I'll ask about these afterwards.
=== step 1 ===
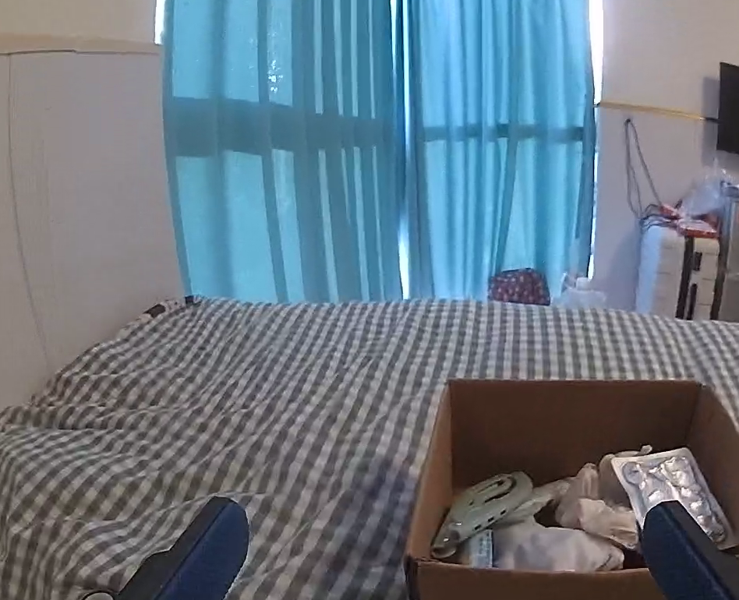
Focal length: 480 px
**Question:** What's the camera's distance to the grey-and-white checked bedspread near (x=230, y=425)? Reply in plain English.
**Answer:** The range from the camera to the grey-and-white checked bedspread near (x=230, y=425) is 48 centimeters.

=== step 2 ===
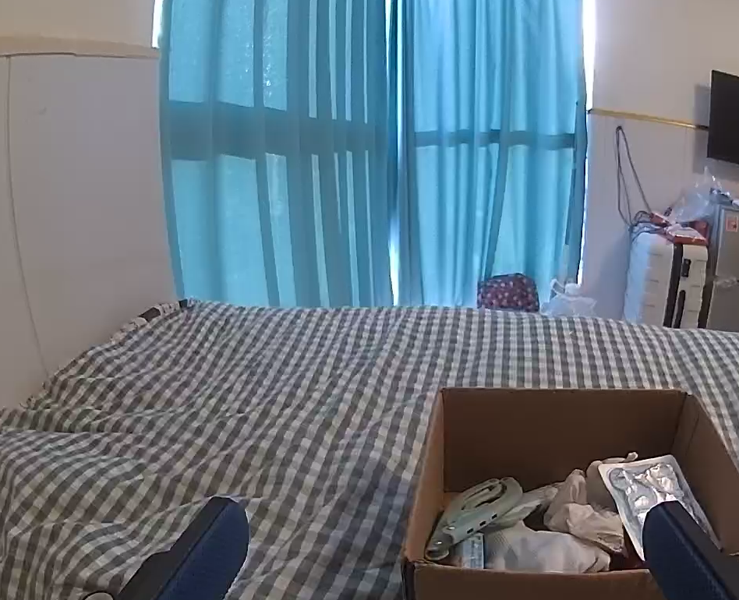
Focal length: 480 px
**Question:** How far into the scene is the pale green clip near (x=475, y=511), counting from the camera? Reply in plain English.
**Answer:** The camera is separated from the pale green clip near (x=475, y=511) by 30 centimeters.

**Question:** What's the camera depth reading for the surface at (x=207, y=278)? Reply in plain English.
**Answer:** The estimated depth of the surface at (x=207, y=278) from the camera is 107 centimeters.

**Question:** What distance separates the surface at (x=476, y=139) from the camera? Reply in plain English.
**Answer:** The surface at (x=476, y=139) lies at roughly 220 centimeters from the camera.

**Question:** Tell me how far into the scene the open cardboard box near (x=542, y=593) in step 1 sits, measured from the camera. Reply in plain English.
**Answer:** The open cardboard box near (x=542, y=593) in step 1 appears at a camera distance of 18 centimeters.

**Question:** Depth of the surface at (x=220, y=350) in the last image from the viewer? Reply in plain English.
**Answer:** The camera sees the surface at (x=220, y=350) in the last image at a depth of 67 centimeters.

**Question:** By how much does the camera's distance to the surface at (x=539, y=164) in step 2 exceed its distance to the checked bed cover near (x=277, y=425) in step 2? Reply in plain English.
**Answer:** Taking the checked bed cover near (x=277, y=425) in step 2 as the reference, the surface at (x=539, y=164) in step 2 is farther away by 167 centimeters.

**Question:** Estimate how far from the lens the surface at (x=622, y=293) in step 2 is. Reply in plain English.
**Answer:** The camera is separated from the surface at (x=622, y=293) in step 2 by 206 centimeters.

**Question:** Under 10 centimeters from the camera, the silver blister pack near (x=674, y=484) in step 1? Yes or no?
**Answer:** No.

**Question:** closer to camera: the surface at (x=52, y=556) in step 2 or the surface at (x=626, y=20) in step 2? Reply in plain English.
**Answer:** Between the surface at (x=52, y=556) in step 2 and the surface at (x=626, y=20) in step 2, the one that comes first in depth is the surface at (x=52, y=556) in step 2.

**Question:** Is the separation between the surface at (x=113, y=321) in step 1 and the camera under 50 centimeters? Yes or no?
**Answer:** No.

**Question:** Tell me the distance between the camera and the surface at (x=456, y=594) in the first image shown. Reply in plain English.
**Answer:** The range from the camera to the surface at (x=456, y=594) in the first image shown is 20 centimeters.

